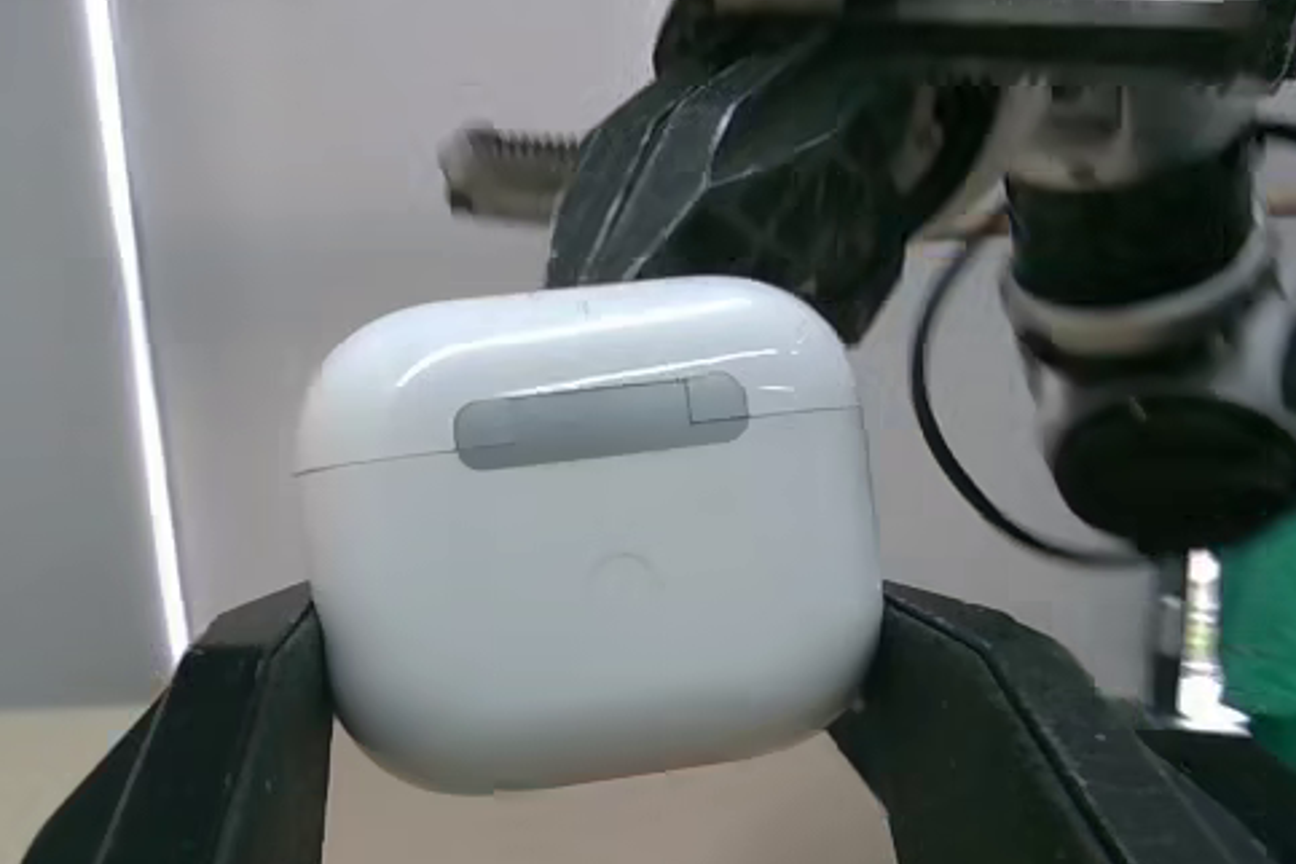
**Give me the width of the white case, please.**
4.8 cm

